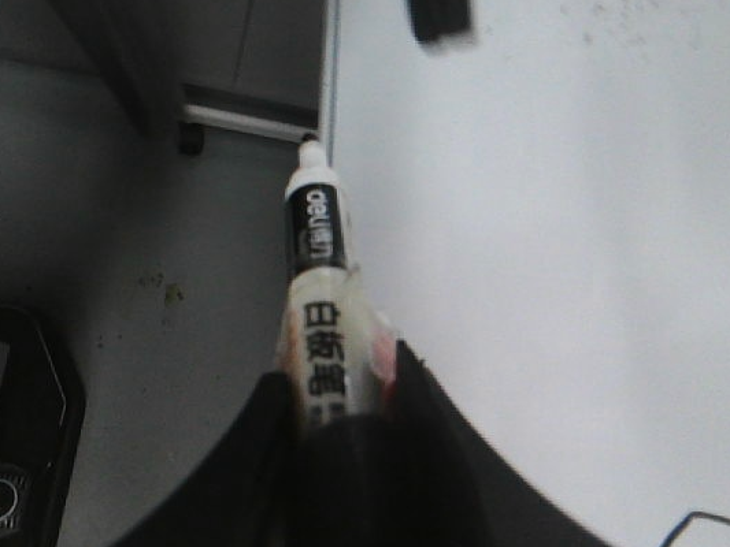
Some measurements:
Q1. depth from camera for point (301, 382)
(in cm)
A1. Around 11.2 cm.

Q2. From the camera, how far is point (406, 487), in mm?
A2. Around 83 mm.

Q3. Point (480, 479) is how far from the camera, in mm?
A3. Around 81 mm.

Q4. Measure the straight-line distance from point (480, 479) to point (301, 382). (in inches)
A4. Around 1.6 in.

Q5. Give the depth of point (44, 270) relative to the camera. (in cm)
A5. Around 112.3 cm.

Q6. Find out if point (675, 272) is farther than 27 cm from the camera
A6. Yes.

